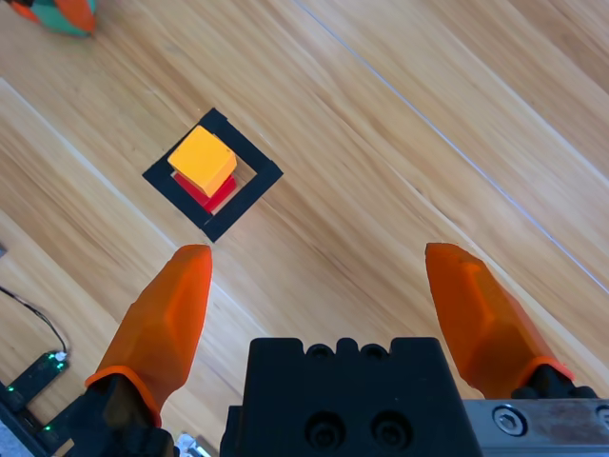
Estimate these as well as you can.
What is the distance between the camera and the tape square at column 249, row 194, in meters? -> ~0.386 meters
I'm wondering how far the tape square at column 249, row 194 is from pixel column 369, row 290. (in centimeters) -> ~15.9 centimeters
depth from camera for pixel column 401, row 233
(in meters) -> ~0.396 meters
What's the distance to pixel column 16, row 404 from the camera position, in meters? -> ~0.336 meters
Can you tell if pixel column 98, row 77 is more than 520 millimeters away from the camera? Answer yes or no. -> no
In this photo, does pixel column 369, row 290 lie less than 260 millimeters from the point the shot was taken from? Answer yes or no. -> no
